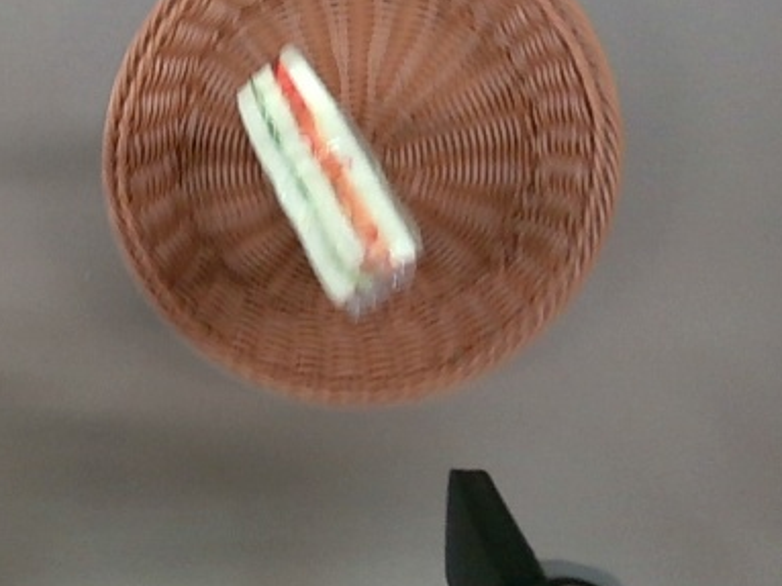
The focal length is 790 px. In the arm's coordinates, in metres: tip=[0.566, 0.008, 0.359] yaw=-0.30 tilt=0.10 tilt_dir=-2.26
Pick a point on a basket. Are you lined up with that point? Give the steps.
Basket: at (458, 52)
Going straight down, the gripper lands at: (272, 196)
Offset right in the image ≈ 0.108 m
Offset up in the image ≈ 0.070 m
Image right, in the arm's axes = (cos(yaw), sin(yaw)) = (cos(-0.30), sin(-0.30)) = (0.955, -0.296)
Image up, in the arm's axes = (-sin(yaw), cos(yaw)) = (0.296, 0.955)
Move = offset right · image right + offset up · image up = 0.108 · (0.955, -0.296) + 0.070 · (0.296, 0.955) = (0.124, 0.035) m
Target = tip + move = (0.566, 0.008) + (0.124, 0.035) = (0.690, 0.043) m
Distance to move = √(0.124² + 0.035²) = 0.129 m
Lined up (within 0.02 m)? 0.129 ≥ 0.02, so no
